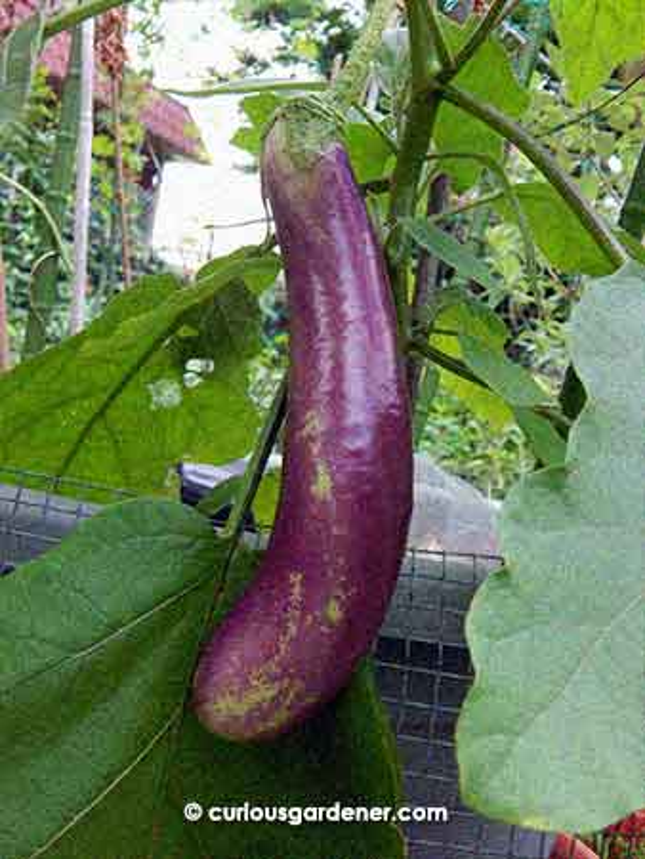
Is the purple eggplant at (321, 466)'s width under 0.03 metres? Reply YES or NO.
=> NO
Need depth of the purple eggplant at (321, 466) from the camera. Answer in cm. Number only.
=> 60.3
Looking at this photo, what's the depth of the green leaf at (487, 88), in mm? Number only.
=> 804
